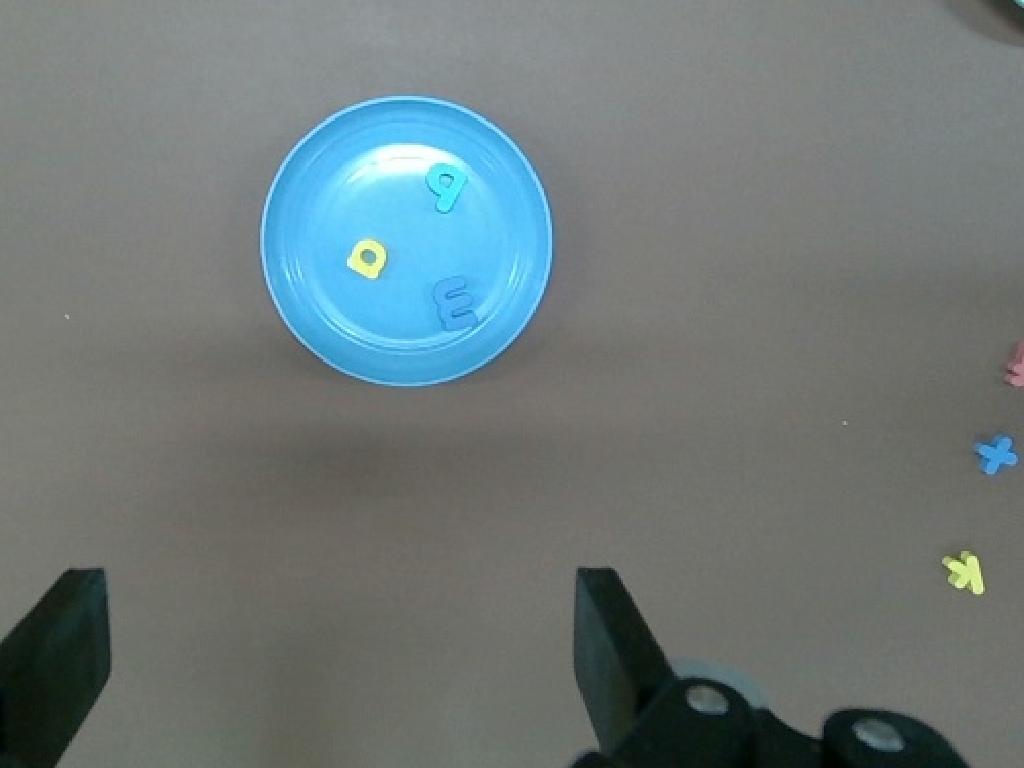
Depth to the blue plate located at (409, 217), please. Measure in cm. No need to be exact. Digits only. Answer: 56
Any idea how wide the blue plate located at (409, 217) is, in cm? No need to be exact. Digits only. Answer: 20
